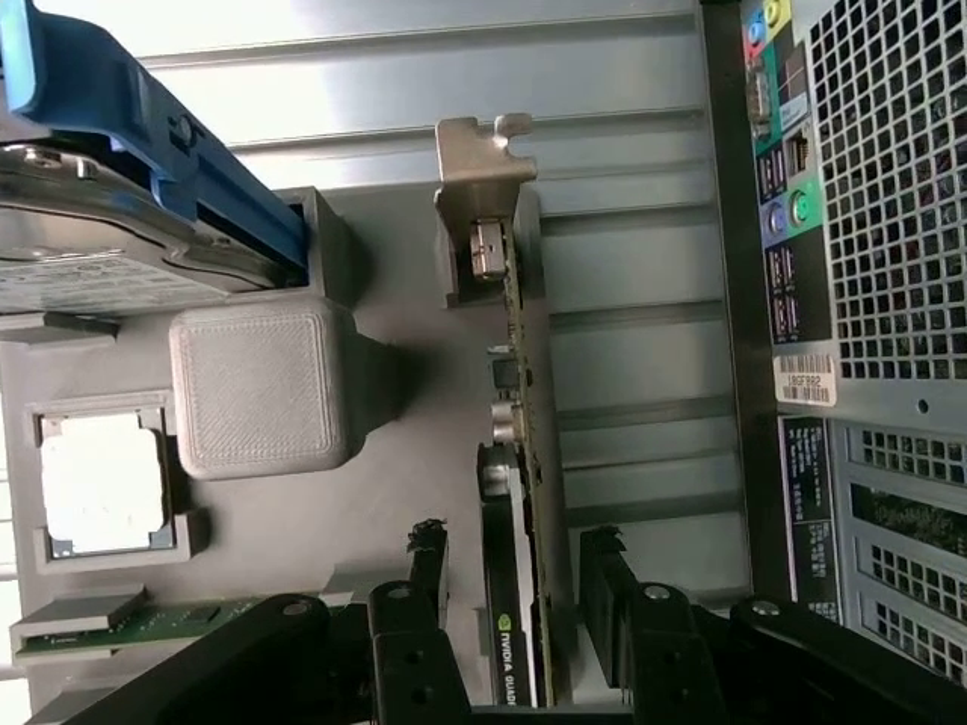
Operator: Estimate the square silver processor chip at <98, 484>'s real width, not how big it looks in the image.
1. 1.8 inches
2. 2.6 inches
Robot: 1.
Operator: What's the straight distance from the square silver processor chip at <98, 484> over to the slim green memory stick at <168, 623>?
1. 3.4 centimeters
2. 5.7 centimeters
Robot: 2.
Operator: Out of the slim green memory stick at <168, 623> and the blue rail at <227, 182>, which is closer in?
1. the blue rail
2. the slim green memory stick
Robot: 1.
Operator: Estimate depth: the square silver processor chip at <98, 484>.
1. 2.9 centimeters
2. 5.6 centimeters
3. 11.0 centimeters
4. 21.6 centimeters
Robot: 4.
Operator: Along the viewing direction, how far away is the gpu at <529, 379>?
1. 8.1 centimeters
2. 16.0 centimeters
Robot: 2.
